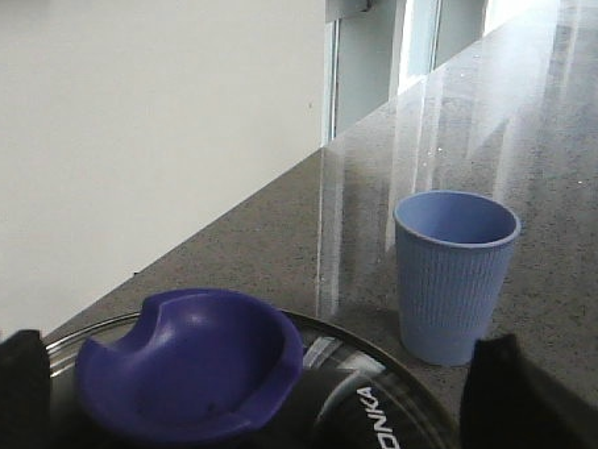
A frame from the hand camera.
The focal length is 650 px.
Straight-line distance, the point at (38,188) to the blue knob at pixel (189,368)? The straight-line distance between the point at (38,188) and the blue knob at pixel (189,368) is 12.5 inches.
Work out how far the light blue ribbed cup at pixel (452,274) is from the camera's viewpoint. The estimated depth of the light blue ribbed cup at pixel (452,274) from the camera is 17.2 inches.
Depth comparison between the point at (277,65) and the point at (144,424): which is farther? Depth comparison of the point at (277,65) and the point at (144,424): the farther is the point at (277,65).
Please tell me the depth of the blue knob at pixel (189,368) as seen from the camera. From the viewpoint of this photo, the blue knob at pixel (189,368) is 7.2 inches away.
